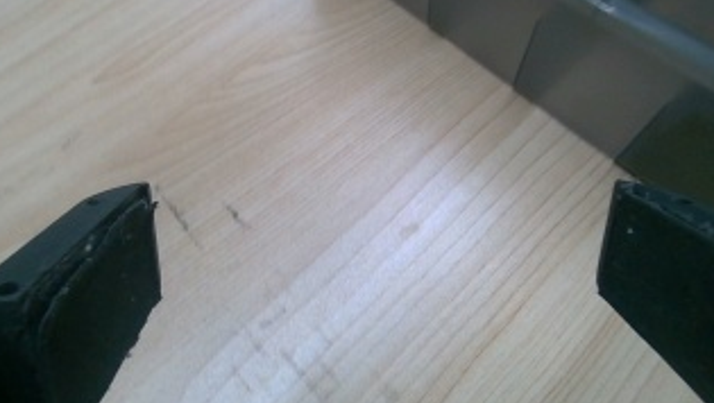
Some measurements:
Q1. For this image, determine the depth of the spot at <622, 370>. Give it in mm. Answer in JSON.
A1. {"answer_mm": 197}

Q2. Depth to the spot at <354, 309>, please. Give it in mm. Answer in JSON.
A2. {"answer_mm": 208}

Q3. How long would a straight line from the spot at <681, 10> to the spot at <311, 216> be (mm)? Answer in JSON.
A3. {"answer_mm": 196}

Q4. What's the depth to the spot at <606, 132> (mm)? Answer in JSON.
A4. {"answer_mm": 222}

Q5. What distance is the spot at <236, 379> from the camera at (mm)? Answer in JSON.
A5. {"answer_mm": 197}

